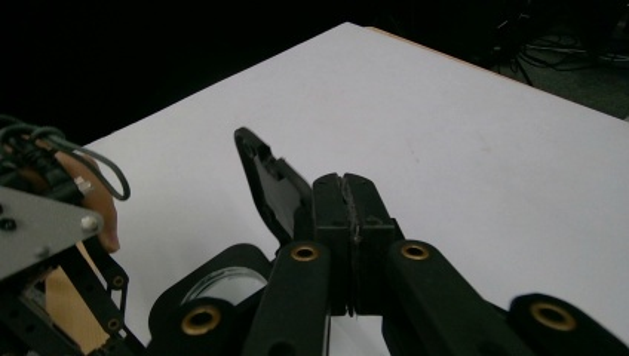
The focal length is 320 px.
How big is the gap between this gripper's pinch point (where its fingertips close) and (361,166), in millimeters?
235

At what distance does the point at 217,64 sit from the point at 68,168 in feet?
2.358

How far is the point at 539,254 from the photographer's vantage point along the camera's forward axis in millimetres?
254

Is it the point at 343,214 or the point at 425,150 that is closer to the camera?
the point at 343,214

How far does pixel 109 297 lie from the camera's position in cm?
17.6

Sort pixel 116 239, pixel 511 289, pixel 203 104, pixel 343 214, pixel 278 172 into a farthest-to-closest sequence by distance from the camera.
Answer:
pixel 203 104 > pixel 511 289 > pixel 116 239 > pixel 278 172 > pixel 343 214

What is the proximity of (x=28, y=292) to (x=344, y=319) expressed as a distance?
0.192 metres

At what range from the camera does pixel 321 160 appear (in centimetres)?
35.8

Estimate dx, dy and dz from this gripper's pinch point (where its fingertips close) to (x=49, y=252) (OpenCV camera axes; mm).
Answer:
(-116, 24, 18)

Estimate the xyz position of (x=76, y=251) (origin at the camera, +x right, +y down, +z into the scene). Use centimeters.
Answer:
(-12.5, 3.9, 16.8)

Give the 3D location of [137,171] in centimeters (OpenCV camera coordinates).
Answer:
(-21.4, -0.8, 38.9)

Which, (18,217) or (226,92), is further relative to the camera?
(226,92)

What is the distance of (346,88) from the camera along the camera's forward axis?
1.464 feet

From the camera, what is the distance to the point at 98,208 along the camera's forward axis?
174 millimetres

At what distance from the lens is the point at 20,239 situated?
12.5 cm

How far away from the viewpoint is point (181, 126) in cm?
43.8

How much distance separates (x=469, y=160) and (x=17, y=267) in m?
0.345

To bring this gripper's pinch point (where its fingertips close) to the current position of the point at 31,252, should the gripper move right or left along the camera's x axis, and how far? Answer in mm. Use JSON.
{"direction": "left", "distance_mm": 121}

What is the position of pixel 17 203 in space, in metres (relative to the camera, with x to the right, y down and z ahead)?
(-0.115, 0.010, 0.124)

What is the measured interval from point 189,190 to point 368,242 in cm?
31.8

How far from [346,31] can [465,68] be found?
22.2 centimetres

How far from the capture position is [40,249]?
0.418 feet

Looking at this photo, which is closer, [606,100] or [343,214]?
[343,214]

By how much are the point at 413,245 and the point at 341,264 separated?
18 millimetres

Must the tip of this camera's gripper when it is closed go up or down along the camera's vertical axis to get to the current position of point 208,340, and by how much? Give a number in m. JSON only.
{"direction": "down", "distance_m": 0.019}

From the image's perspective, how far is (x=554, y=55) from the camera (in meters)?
1.594

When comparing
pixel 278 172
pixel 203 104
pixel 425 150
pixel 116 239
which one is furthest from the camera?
pixel 203 104
